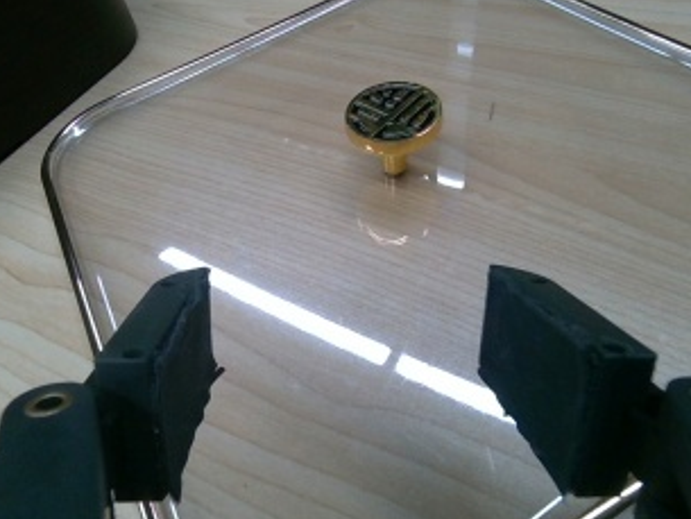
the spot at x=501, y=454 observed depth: 12.9 cm
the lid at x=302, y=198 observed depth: 19.0 cm
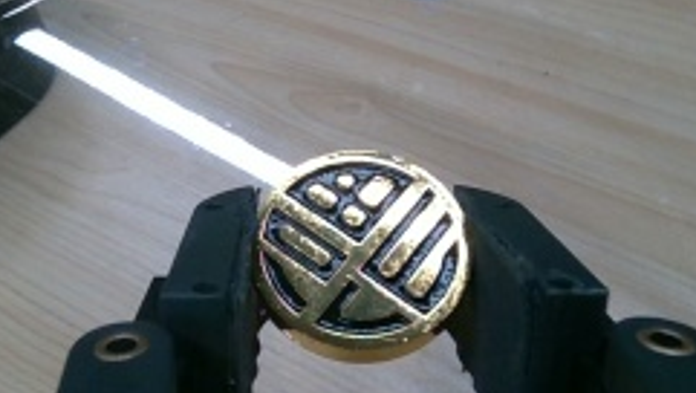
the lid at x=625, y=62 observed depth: 25.1 cm
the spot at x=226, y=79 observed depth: 25.1 cm
